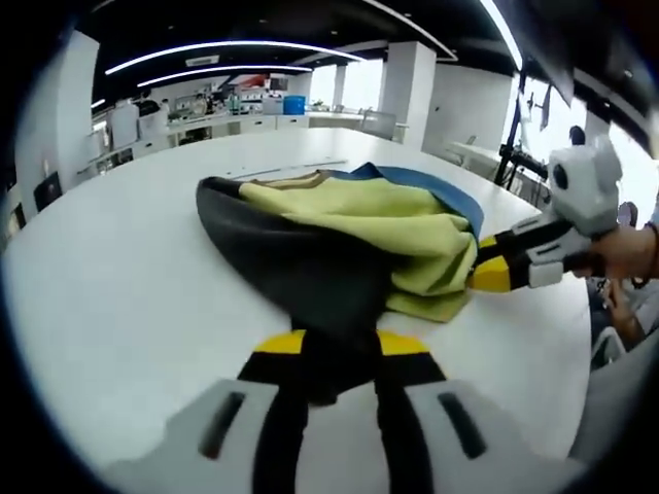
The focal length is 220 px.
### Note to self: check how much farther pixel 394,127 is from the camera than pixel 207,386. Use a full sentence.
The distance from the camera to pixel 394,127 minus the distance to pixel 207,386 comes out to 7.6 feet.

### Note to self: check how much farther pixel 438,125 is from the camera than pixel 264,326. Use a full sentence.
The distance from the camera to pixel 438,125 minus the distance to pixel 264,326 comes out to 13.3 feet.

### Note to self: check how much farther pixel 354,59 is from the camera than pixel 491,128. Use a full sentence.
The distance from the camera to pixel 354,59 minus the distance to pixel 491,128 comes out to 4.0 feet.

